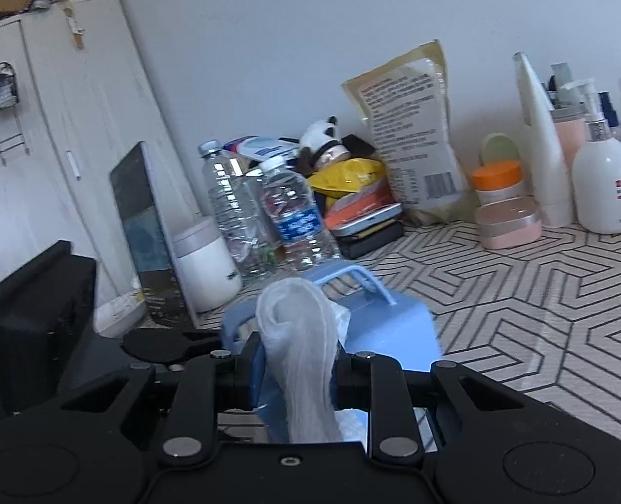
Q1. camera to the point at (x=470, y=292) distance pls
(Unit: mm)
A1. 283 mm

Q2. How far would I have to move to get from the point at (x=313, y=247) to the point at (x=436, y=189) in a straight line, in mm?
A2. 168 mm

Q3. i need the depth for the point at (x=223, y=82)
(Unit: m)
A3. 0.799 m

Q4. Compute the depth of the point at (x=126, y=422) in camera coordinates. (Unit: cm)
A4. 6.1 cm

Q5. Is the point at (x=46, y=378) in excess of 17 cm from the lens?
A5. No

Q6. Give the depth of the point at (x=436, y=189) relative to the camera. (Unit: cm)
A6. 42.2 cm

